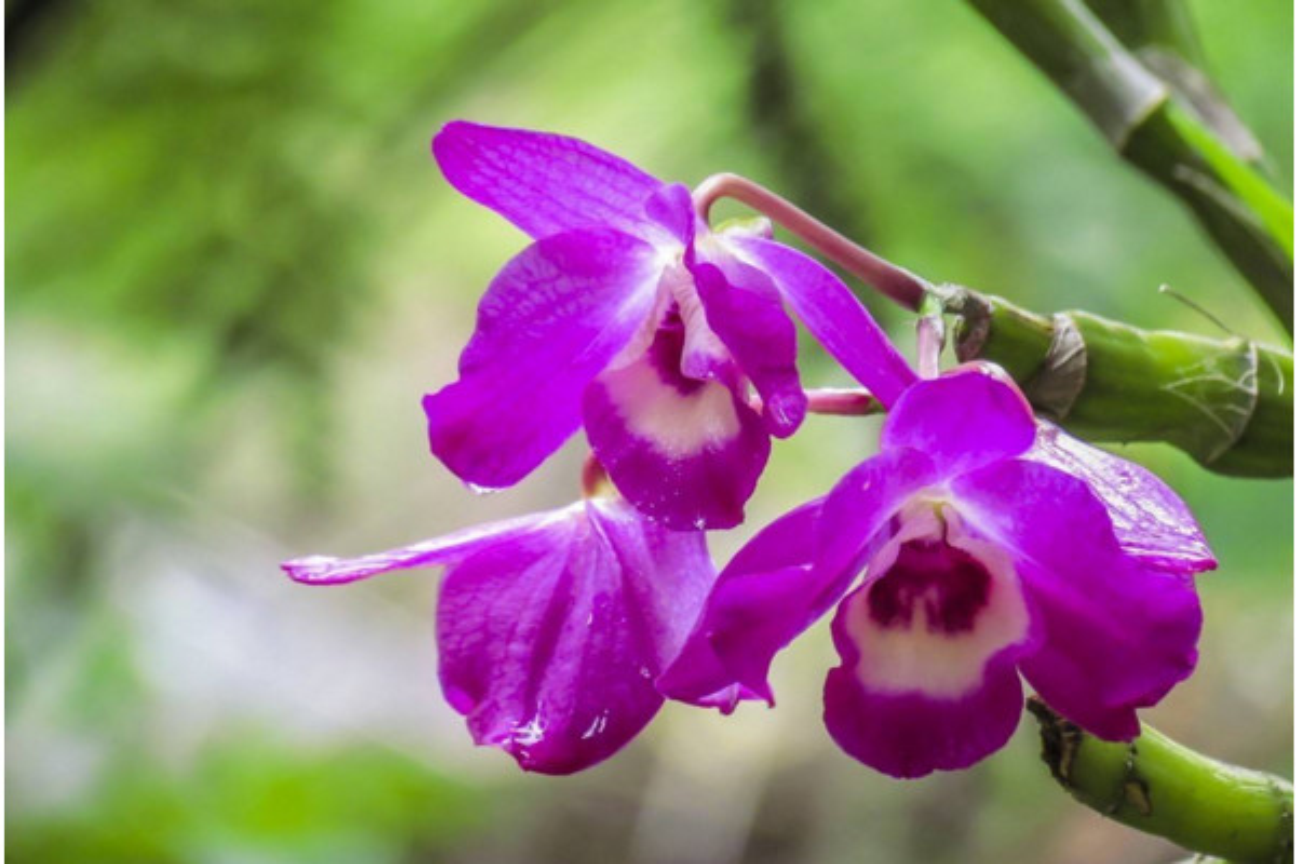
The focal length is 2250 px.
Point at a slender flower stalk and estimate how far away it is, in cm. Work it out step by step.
Location: (815, 236)
Endpoints: (707, 178), (923, 294)
Size in pixels = √((923 − 707)² + (294 − 178)²) = 245 px
Physical size ≈ 2.5 cm
Distance from the camera = focal length × physical size / size in pixels = 2250 × 2.5 / 245 = 23.0 cm
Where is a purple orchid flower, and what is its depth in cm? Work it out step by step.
Location: (962, 586)
Endpoints: (668, 668), (1204, 543)
Size in pixels = √((1204 − 668)² + (668 − 543)²) = 550 px
Physical size ≈ 5.4 cm
Distance from the camera = focal length × physical size / size in pixels = 2250 × 5.4 / 550 = 22.1 cm
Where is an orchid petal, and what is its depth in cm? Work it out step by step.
Location: (420, 551)
Endpoints: (290, 577), (577, 506)
Size in pixels = √((577 − 290)² + (577 − 506)²) = 296 px
Physical size ≈ 3.2 cm
Distance from the camera = focal length × physical size / size in pixels = 2250 × 3.2 / 296 = 24.3 cm
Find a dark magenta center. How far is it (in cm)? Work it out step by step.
Location: (932, 588)
Endpoints: (869, 595), (988, 582)
Size in pixels = √((988 − 869)² + (595 − 582)²) = 120 px
Physical size ≈ 1.2 cm
Distance from the camera = focal length × physical size / size in pixels = 2250 × 1.2 / 120 = 22.5 cm
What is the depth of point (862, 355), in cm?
22.1
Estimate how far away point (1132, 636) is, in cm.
21.5
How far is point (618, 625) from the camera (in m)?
0.243
